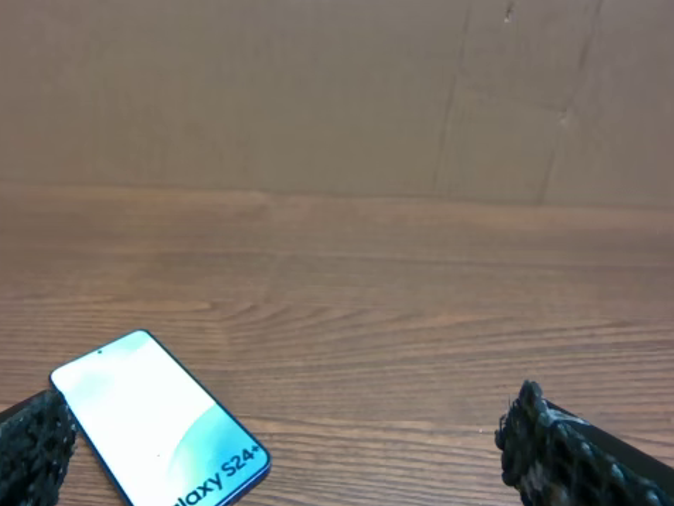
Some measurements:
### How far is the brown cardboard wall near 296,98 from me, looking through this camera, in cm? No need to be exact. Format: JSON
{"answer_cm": 56}

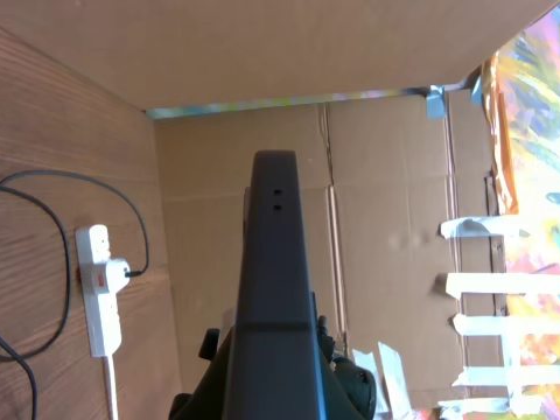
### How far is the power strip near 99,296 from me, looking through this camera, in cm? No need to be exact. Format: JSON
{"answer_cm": 58}

